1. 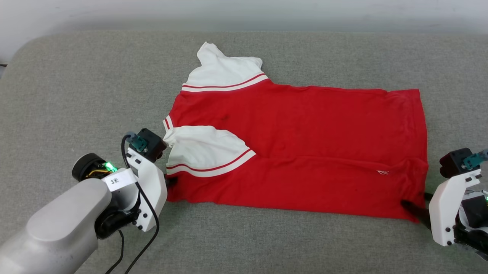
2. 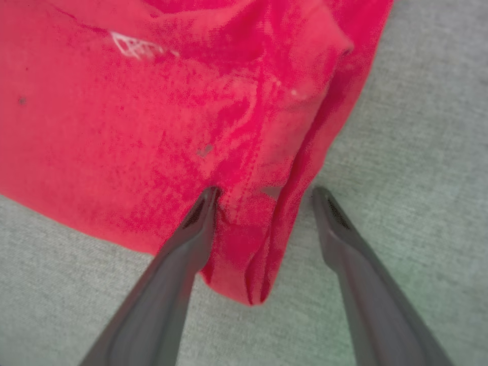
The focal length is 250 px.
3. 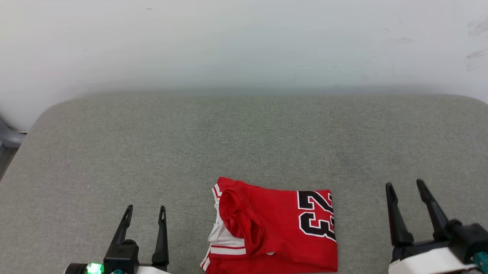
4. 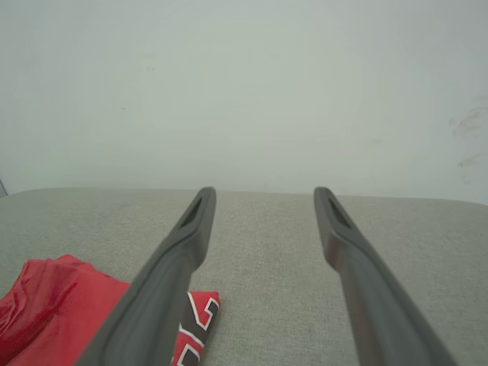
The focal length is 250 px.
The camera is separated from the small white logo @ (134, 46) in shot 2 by 92 millimeters.
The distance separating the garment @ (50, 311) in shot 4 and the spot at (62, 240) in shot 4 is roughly 173 millimeters.
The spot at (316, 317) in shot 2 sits 100 millimeters from the camera.
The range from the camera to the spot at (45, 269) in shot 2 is 126 millimeters.
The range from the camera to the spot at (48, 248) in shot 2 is 123 millimeters.
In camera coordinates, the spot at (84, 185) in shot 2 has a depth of 108 millimeters.
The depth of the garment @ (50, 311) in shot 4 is 244 millimeters.
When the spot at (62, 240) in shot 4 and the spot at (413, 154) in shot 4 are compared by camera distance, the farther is the spot at (413, 154) in shot 4.
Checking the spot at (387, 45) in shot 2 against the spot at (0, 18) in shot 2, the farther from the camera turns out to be the spot at (0, 18) in shot 2.
